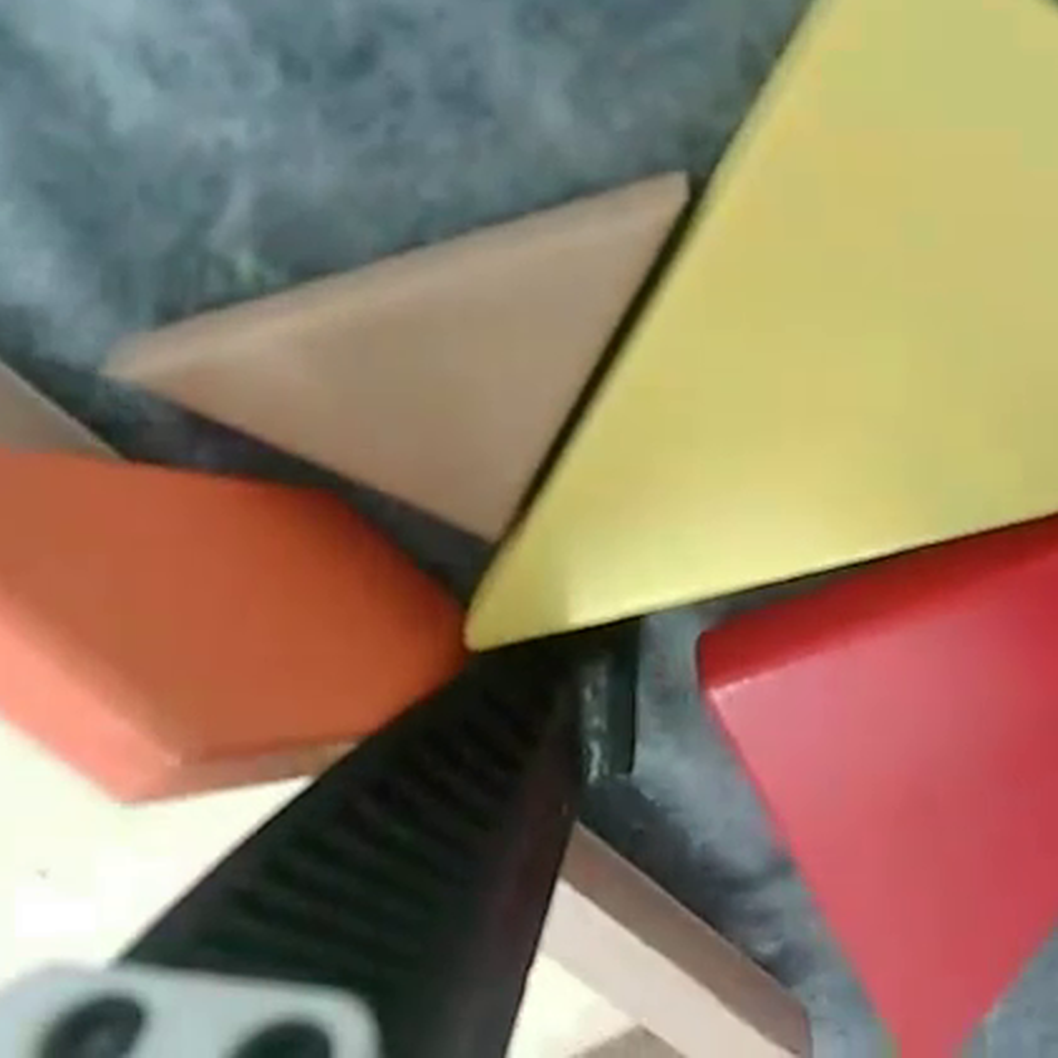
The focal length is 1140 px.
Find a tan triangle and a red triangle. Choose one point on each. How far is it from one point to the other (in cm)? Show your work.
Tan triangle: pixel (426, 371), depth ≈ 9.7 cm
Red triangle: pixel (958, 719), depth ≈ 11.3 cm
Gap in the image plane ≈ 6.0 cm
Depth gap = 11.3 − 9.7 = 1.6 cm
Total distance = √(gap in the image plane² + depth gap²) = √(6.0² + 1.6²) = 6.2 cm
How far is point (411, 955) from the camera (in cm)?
8.2
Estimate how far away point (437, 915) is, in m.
0.086
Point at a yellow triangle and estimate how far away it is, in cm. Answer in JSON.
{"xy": [993, 283], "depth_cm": 9.3}
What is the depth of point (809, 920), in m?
0.141
